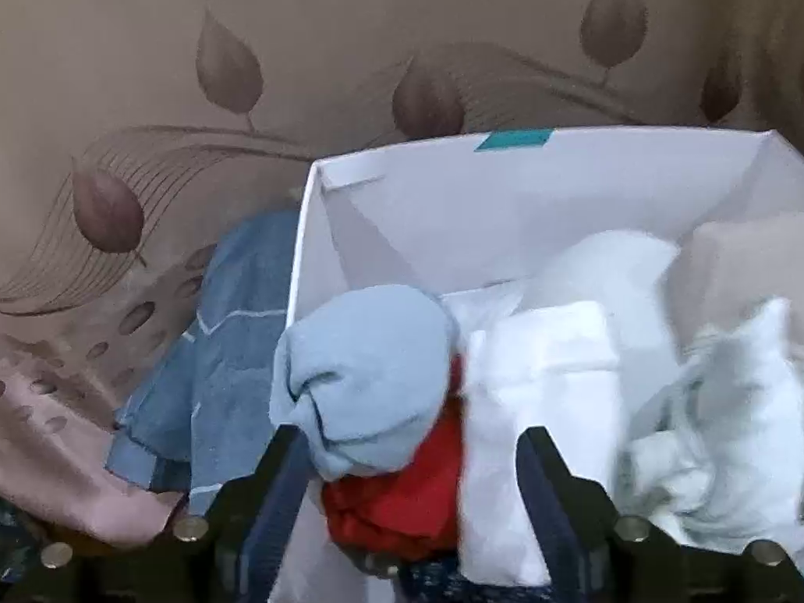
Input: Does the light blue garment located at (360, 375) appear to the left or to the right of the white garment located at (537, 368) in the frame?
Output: Left.
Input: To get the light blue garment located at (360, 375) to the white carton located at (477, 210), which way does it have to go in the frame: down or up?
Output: Up.
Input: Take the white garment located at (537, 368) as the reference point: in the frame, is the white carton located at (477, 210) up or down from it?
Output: Up.
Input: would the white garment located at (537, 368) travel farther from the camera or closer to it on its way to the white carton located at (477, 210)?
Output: Farther.
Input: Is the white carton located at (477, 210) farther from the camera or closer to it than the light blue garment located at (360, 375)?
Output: Farther.
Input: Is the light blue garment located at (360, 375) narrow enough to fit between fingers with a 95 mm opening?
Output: Yes.
